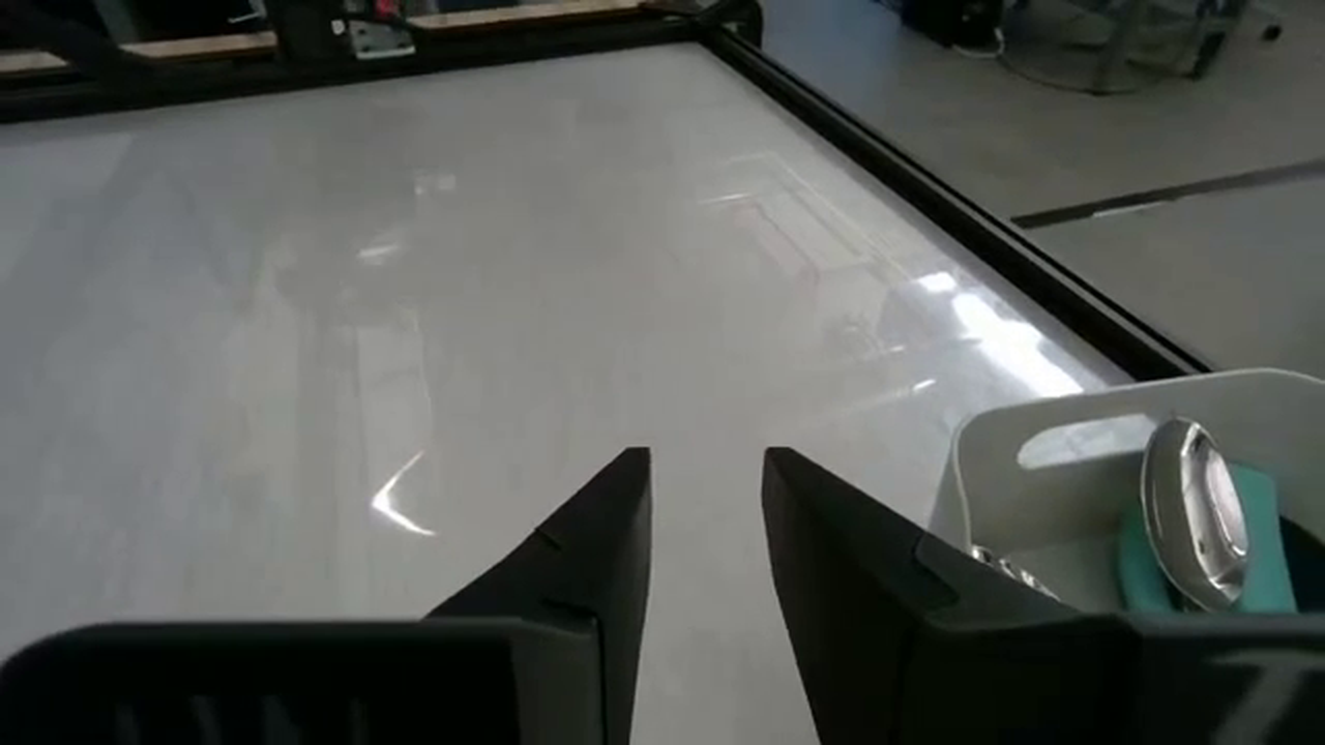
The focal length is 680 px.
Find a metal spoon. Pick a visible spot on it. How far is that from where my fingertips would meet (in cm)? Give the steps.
Where the fingertips would meet: at (728, 485), depth: about 10.9 cm
Metal spoon: at (1189, 495), depth: about 21.0 cm
Ahead = object depth - fingertip depth = 21.0 - 10.9 = 10.1 cm
Right of the fingertips: about 15.5 cm
Down from the fingertips: about 2.1 cm
Total distance = sqrt(ahead^2 + right^2 + down^2) = sqrt(10.1^2 + 15.5^2 + 2.1^2) = 18.6 cm
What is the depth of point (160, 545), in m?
0.26
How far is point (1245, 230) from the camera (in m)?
2.04
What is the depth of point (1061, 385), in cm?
33.0
